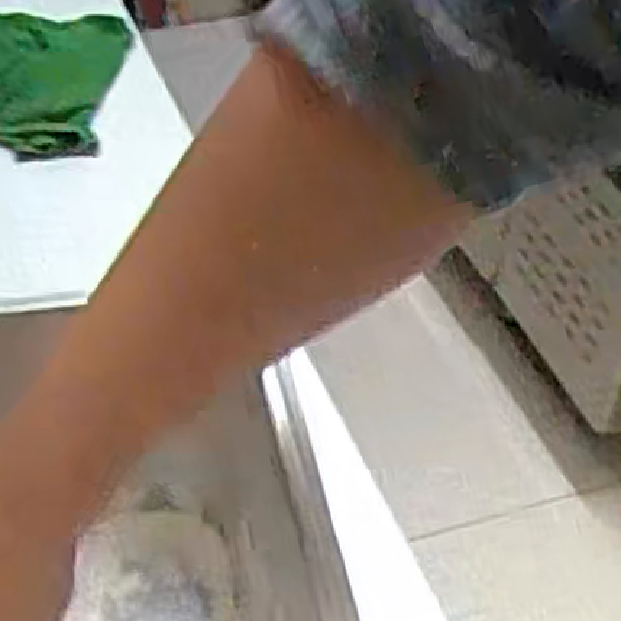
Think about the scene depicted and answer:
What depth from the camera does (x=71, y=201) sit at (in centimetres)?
91.6

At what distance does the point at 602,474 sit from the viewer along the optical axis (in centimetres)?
170.4

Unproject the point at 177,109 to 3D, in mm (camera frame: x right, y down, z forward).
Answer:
(-109, -164, 895)

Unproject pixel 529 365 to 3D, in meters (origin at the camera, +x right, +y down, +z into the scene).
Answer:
(0.322, 0.082, 1.637)

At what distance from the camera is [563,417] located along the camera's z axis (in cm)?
166.4

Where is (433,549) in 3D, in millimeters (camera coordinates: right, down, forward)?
(188, 367, 1676)

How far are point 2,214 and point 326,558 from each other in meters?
0.627

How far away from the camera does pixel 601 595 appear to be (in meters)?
1.623

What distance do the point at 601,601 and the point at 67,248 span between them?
104.7 cm

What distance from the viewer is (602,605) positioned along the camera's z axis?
1.617 m

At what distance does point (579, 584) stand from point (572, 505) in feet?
0.408

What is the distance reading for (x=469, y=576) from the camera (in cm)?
164.7

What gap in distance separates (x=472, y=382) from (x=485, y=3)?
5.161ft

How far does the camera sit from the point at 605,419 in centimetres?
168.6

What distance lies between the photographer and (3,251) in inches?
37.04

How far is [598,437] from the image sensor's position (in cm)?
169.3

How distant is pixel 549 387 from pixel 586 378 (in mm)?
56
